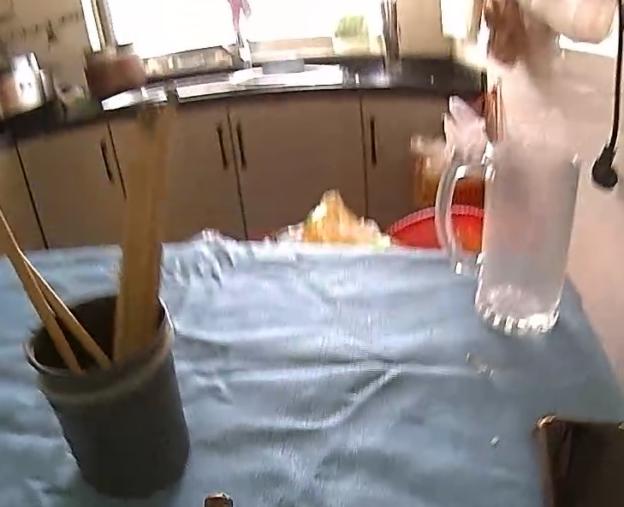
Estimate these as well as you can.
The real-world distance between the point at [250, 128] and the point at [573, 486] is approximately 1.331 meters.
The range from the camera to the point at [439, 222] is 0.468 meters.
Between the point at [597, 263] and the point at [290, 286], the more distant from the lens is the point at [597, 263].
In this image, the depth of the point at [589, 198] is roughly 0.692 meters.
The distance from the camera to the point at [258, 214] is 1.576 meters.
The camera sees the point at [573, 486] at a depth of 0.270 meters.
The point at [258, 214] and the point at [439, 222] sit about 1.145 meters from each other.
